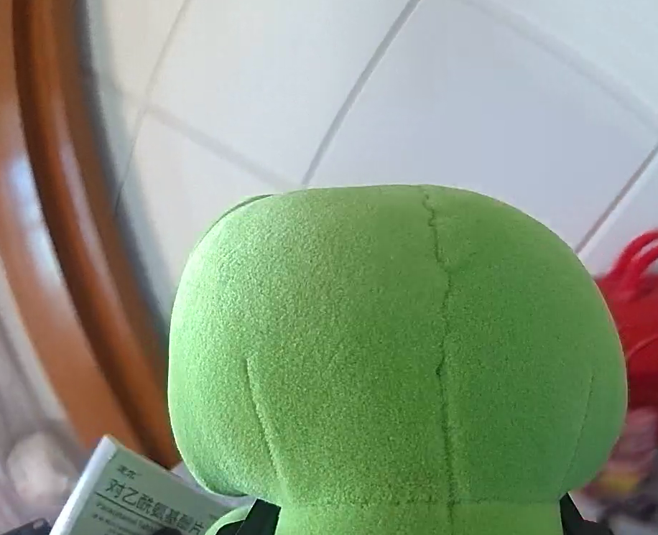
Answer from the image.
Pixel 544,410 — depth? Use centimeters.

7.5 centimeters

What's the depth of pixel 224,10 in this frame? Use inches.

28.1 inches

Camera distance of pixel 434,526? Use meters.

0.067 meters

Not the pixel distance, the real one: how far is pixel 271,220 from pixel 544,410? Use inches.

2.8 inches

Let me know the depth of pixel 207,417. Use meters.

0.091 meters

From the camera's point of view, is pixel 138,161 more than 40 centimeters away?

yes

